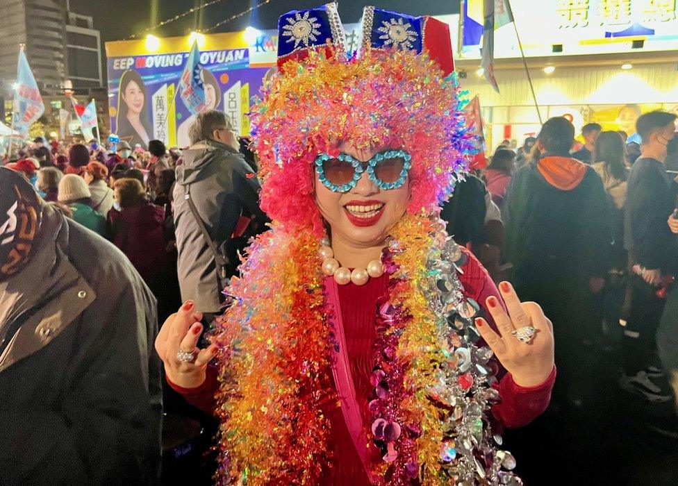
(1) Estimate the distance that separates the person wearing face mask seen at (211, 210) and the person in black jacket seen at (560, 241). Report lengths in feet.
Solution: I get 5.3 ft.
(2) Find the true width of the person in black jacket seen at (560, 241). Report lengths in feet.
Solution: About 1.6 ft.
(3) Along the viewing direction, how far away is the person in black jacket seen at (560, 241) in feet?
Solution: It's 10.5 ft away.
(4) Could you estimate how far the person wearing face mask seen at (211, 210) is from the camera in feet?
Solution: 9.9 ft or so.
